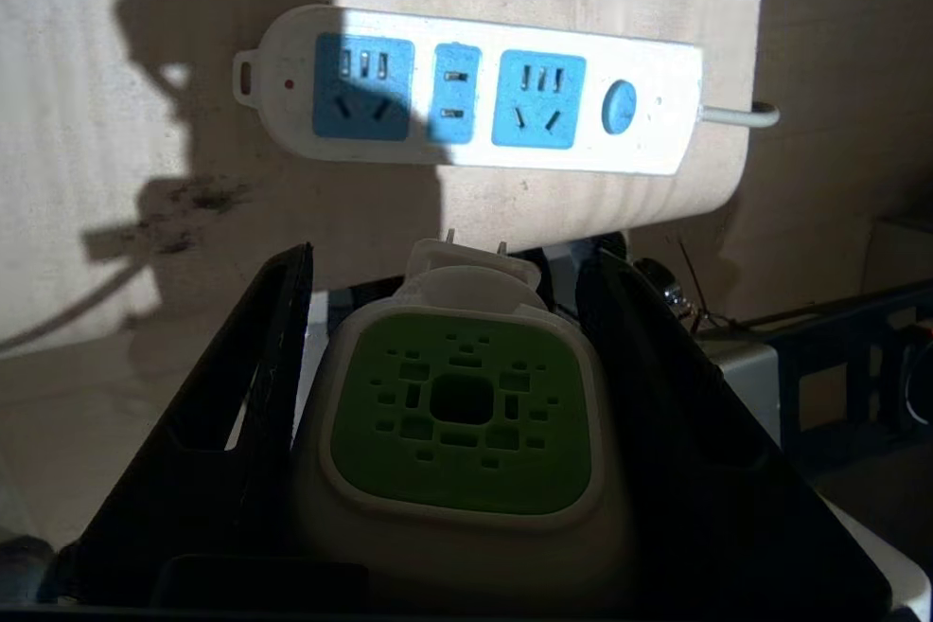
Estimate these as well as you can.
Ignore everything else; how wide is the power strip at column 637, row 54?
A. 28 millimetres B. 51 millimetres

B

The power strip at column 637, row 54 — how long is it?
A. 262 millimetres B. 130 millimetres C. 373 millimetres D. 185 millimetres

D

